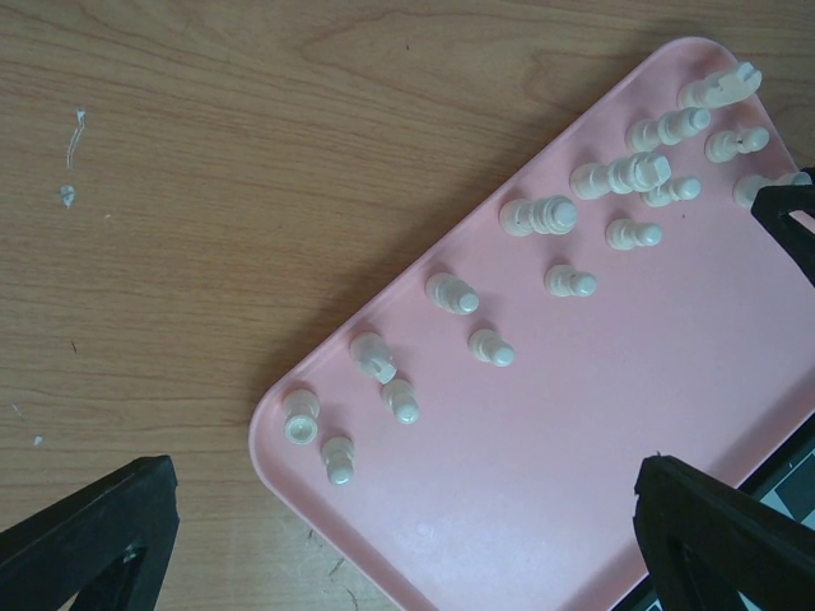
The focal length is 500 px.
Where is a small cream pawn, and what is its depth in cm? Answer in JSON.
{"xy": [627, 234], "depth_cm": 24.4}
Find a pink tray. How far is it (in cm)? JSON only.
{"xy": [493, 503], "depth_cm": 26.4}
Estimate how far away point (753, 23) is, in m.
0.259
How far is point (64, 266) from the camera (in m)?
0.208
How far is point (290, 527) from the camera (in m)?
0.244
